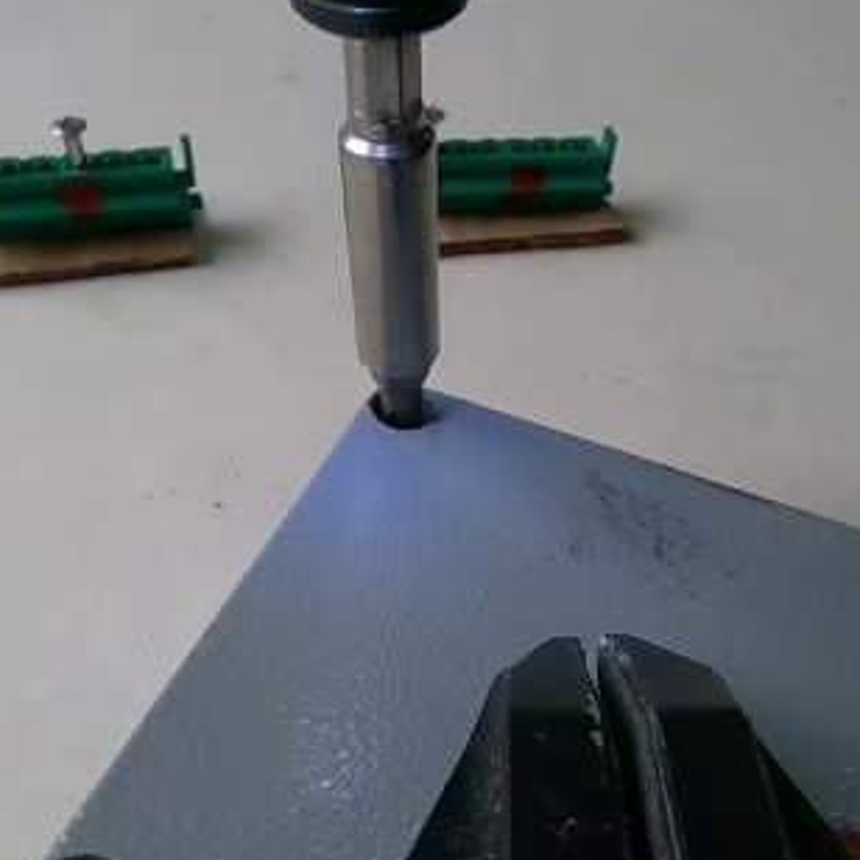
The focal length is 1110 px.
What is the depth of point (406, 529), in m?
0.12
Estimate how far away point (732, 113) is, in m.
0.29
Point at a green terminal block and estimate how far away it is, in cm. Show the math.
Location: (492, 177)
Edges: (526, 141), (529, 210)
Size in the image = √((529 − 526)² + (210 − 141)²) = 69 px
Real size ≈ 1.4 cm
Depth = focal length × real size ÷ size in the image = 1110 × 1.4 ÷ 69 = 22.5 cm
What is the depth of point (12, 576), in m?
0.18
